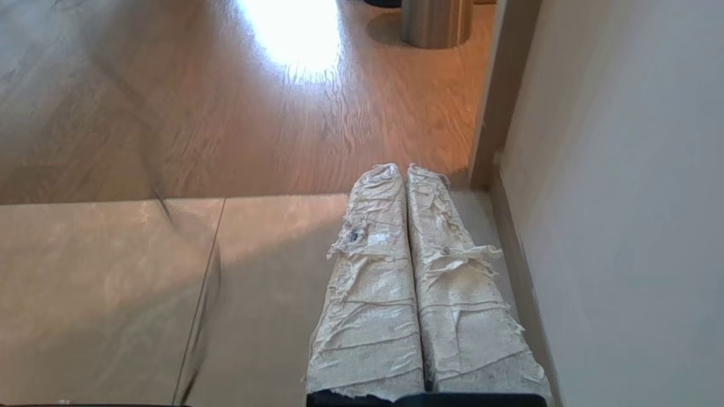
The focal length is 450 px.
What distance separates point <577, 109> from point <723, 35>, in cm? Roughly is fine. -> 25 centimetres.
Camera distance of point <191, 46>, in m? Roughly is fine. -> 1.48 metres.
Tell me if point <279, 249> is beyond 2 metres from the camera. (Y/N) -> N.
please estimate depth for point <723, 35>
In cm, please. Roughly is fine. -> 33 centimetres.
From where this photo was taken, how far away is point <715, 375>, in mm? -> 352 millimetres.
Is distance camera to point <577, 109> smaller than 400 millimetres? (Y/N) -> N.
